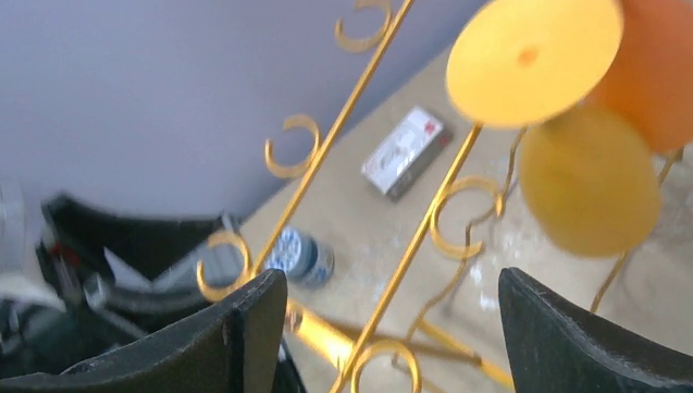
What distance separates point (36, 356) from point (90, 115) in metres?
0.343

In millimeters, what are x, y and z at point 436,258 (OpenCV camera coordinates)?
(108, 74, 553)

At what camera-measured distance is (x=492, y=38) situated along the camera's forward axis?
20.7 centimetres

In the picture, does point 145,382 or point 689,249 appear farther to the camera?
point 689,249

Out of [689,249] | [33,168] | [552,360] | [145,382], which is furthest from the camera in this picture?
[33,168]

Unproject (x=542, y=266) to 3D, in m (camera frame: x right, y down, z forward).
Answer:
(0.211, 0.075, 0.486)

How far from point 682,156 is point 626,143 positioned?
28.0 centimetres

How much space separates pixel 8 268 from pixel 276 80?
1.377 feet

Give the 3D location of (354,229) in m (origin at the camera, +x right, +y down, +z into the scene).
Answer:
(0.012, 0.044, 0.632)

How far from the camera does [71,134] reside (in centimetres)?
57.2

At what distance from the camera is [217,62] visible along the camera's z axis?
0.583 meters

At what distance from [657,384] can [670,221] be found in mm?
474

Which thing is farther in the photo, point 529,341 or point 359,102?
point 359,102

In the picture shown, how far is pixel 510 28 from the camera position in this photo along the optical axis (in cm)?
20.4

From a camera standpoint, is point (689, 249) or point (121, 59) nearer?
point (689, 249)

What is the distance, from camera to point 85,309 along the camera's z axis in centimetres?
28.0

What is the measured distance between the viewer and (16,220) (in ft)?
0.864

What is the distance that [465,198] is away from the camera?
564mm

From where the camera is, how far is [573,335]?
85 mm

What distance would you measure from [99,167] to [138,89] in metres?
0.119

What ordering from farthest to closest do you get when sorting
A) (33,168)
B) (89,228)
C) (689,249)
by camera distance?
(33,168) → (689,249) → (89,228)

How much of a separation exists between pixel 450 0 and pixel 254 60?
276mm

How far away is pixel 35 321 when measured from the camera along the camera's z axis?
293mm
